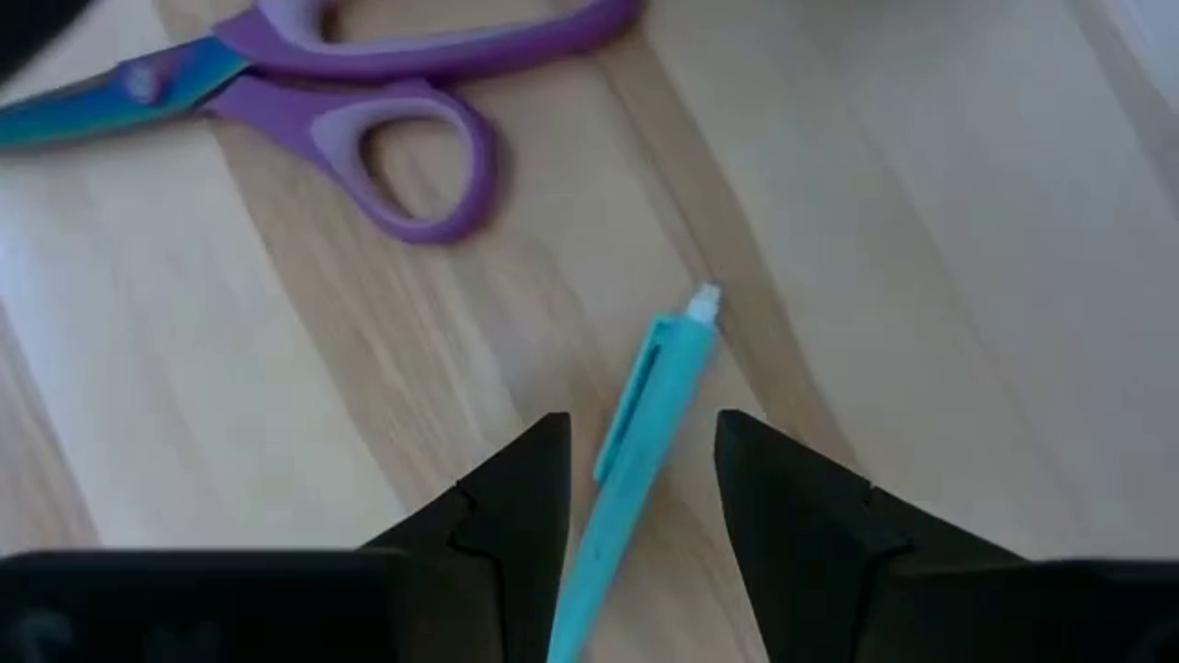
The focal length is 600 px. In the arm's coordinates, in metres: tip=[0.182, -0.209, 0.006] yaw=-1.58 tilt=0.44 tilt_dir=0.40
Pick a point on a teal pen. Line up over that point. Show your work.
Teal pen: pixel (636, 433)
Where the gripper would land: (656, 432)
Offset right in the image ≈ -0.005 m
Offset up in the image ≈ 0.000 m
Image right, in the arm's axes = (cos(yaw), sin(yaw)) = (cos(-1.58), sin(-1.58)) = (-0.009, -1.000)
Image up, in the arm's axes = (-sin(yaw), cos(yaw)) = (1.000, -0.009)
Move = offset right * image right + offset up * image up = -0.005 * (-0.009, -1.000) + 0.000 * (1.000, -0.009) = (0.000, 0.005) m
Target = tip + move = (0.182, -0.209) + (0.000, 0.005) = (0.182, -0.204) m
Length of the move = sqrt(0.000^2 + 0.005^2) = 0.005 m
Lined up before the move (within 0.02 m)? 0.005 < 0.02, so yes
